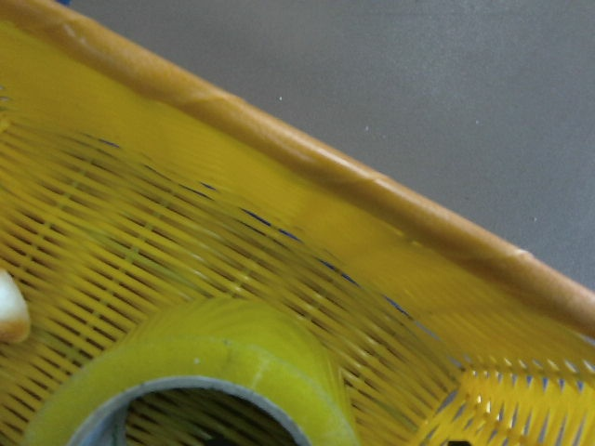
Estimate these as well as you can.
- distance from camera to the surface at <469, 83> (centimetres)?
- It's about 17.9 centimetres away.
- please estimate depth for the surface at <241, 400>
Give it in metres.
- 0.173 metres or so.
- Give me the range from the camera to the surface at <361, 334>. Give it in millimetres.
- 172 millimetres.
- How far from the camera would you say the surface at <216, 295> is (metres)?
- I'd estimate 0.171 metres.
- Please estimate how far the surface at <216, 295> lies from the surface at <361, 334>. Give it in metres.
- Best guess: 0.060 metres.
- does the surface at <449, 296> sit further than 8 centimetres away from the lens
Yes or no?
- yes
